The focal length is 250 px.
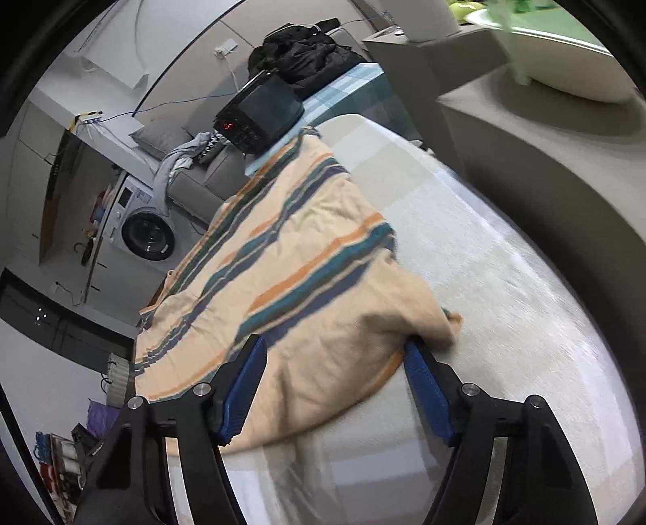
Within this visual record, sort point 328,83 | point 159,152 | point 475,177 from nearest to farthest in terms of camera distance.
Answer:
1. point 475,177
2. point 328,83
3. point 159,152

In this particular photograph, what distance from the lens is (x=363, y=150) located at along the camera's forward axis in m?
0.244

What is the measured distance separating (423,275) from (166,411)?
5.72 inches

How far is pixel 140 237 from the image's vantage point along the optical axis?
5.392 feet

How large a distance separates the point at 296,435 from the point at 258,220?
241mm

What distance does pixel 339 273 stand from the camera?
17.3 cm

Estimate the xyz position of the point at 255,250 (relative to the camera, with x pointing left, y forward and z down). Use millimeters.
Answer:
(87, 266, -27)

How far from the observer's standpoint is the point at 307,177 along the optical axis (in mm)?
255

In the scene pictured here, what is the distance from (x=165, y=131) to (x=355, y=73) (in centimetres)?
170.5

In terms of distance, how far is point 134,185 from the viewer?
4.527 ft

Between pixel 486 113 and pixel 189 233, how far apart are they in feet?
7.182

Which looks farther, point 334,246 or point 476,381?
point 334,246

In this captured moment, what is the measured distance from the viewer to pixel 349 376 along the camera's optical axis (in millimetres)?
136

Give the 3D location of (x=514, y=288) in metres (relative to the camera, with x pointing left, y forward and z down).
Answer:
(-0.096, 0.105, 0.007)

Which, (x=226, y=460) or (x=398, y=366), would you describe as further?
(x=226, y=460)

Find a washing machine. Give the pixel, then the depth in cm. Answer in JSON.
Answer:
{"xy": [141, 230], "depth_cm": 161.8}

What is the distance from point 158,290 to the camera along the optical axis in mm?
2215

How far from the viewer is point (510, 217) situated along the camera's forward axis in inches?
5.14
